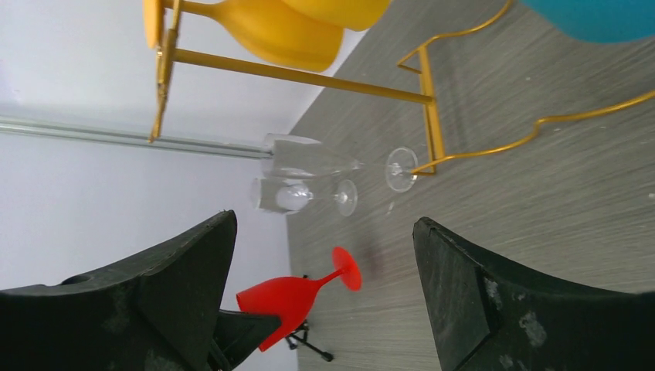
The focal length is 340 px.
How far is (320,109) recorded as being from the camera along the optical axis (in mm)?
768

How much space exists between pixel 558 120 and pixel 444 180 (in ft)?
0.480

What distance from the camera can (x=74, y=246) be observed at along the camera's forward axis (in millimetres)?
725

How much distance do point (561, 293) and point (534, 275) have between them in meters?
0.018

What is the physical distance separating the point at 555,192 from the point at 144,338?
0.347 meters

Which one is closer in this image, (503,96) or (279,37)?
(279,37)

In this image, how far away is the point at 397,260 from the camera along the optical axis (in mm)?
499

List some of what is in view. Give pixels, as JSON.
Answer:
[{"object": "red glass", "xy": [290, 297]}]

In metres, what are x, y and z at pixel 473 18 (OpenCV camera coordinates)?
(0.177, -0.206, 0.406)

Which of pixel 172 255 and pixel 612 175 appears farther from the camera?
pixel 612 175

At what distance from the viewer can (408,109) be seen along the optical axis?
1.637 ft

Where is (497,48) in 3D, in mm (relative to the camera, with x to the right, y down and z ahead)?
(190, -156, 375)

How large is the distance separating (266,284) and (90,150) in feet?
2.102

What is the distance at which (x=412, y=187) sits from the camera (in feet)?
1.578

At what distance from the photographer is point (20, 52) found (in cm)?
59.3

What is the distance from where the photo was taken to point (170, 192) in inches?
34.06

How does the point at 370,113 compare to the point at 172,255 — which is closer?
the point at 172,255

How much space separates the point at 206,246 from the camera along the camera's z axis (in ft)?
0.384
